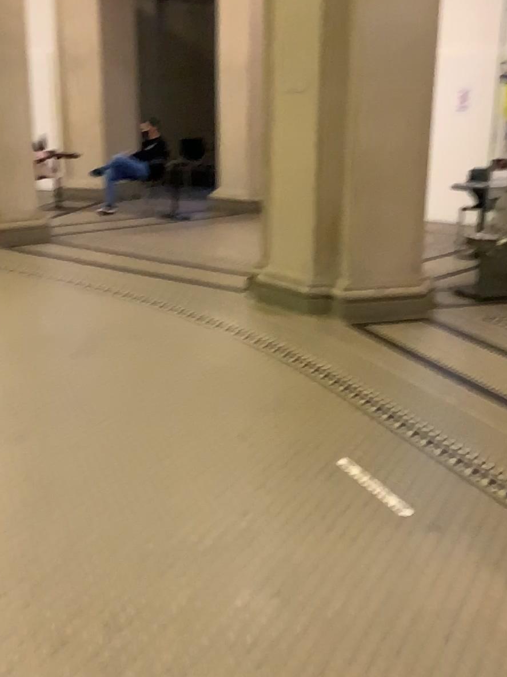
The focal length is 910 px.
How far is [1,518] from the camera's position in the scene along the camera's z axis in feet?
10.9

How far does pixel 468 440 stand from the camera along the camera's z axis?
411 centimetres

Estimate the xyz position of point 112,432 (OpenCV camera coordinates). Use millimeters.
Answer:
(-637, 428, 4150)

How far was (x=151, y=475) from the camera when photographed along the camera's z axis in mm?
3707

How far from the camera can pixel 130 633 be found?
2.60 meters

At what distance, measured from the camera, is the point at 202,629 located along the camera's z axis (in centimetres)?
262

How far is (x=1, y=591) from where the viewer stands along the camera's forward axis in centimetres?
283

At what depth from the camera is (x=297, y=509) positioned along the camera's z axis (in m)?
3.42

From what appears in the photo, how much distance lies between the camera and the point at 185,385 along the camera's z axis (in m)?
4.79

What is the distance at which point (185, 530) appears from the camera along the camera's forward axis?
324 cm

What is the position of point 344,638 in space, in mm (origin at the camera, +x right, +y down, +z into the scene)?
(261, 862, 2577)

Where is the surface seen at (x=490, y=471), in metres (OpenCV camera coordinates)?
(1.00, 0.56, 3.78)
